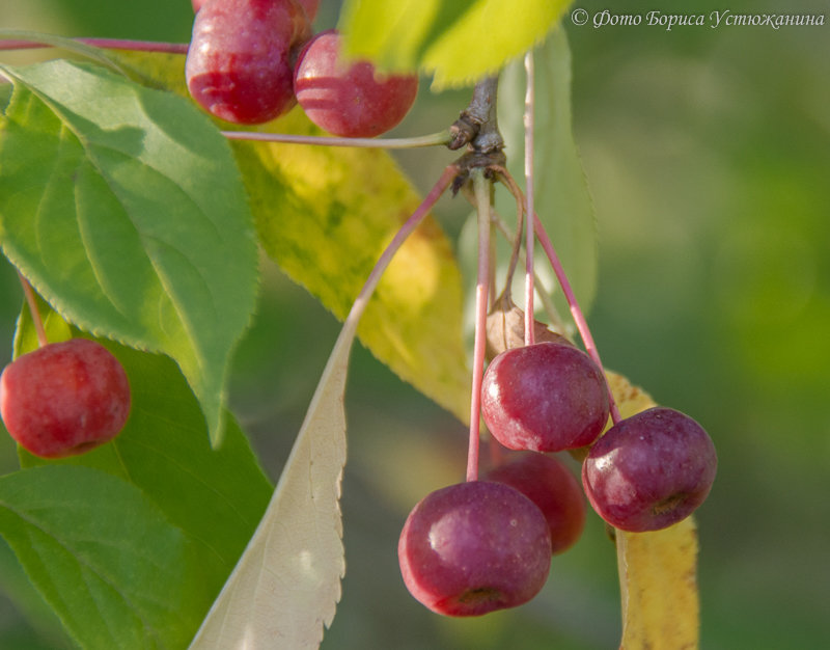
distance the long red stem seen at column 479, row 319 to the sunlit leaf seen at column 301, row 513	0.029 metres
distance the red crabapple seen at column 474, row 549 to the ripe red apple seen at column 547, row 493	0.034 metres
the red crabapple seen at column 474, row 549 width estimate	0.015 metres
est. length of the long red stem seen at column 479, row 319	0.034 metres
farther from camera (the red crabapple seen at column 474, row 549 vs the ripe red apple seen at column 547, row 493)	the ripe red apple
